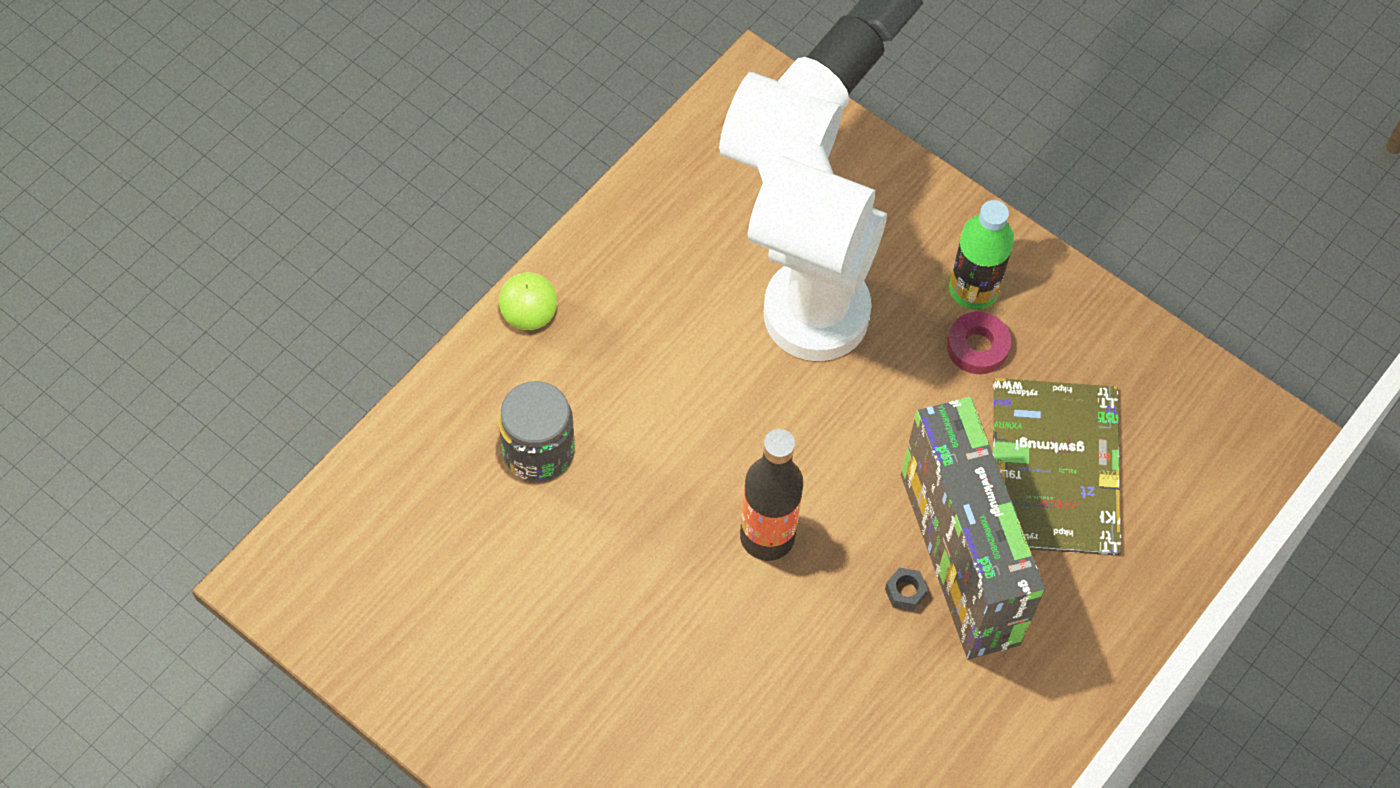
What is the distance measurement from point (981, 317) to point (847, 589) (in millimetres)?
360

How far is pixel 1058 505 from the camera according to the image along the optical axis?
7.852 ft

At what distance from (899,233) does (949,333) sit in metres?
0.151

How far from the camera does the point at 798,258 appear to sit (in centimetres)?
217.5

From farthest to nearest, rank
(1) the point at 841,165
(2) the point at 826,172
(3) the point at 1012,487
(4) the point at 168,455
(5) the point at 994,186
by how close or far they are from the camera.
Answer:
1. (5) the point at 994,186
2. (4) the point at 168,455
3. (1) the point at 841,165
4. (3) the point at 1012,487
5. (2) the point at 826,172

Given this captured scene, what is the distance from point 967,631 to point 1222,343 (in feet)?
4.640

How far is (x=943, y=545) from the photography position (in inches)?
90.56

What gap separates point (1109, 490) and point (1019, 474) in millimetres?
99

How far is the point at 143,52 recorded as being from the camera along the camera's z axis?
3749mm

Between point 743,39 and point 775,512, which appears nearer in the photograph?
point 775,512

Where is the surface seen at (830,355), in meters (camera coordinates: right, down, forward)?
(0.146, -0.043, 2.464)

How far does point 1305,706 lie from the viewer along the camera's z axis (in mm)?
3271

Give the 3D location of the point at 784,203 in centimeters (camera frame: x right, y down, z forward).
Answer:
(8.2, -18.5, 214.0)

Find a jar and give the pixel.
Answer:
[536, 431]

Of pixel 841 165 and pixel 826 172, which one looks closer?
pixel 826 172

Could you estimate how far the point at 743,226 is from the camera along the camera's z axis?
2554 mm

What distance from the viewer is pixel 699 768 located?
7.415ft

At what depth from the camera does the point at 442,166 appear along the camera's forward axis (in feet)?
12.010
